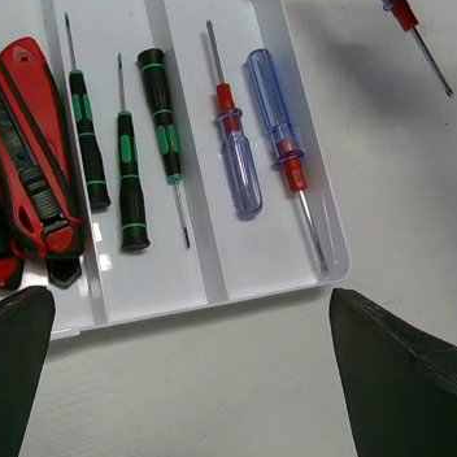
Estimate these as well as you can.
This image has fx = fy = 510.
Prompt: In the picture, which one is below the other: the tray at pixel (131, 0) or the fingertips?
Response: the fingertips

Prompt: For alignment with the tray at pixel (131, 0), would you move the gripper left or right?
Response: left

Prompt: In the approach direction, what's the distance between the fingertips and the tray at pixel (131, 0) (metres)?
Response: 0.311

